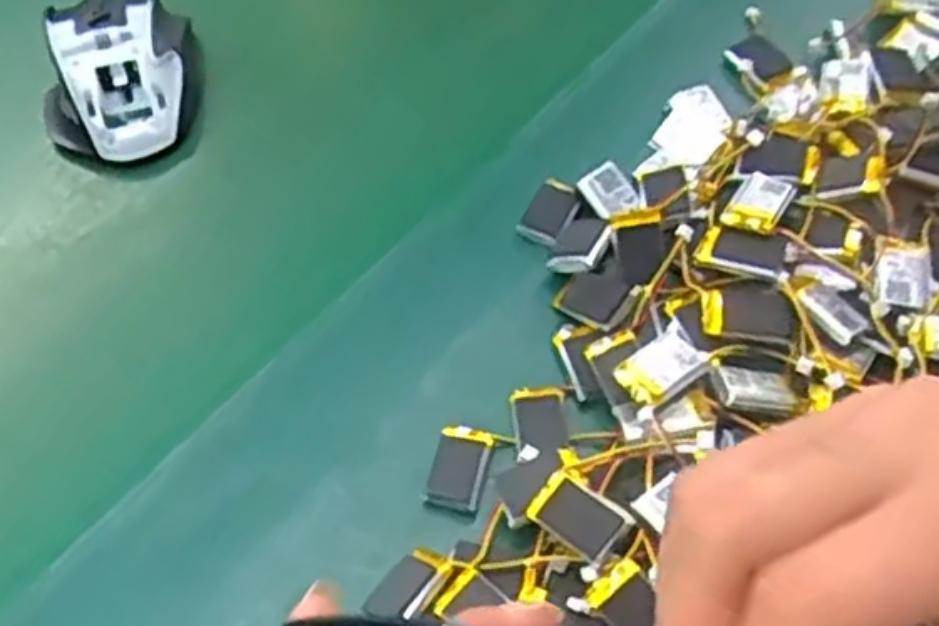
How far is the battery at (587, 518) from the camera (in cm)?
34.1
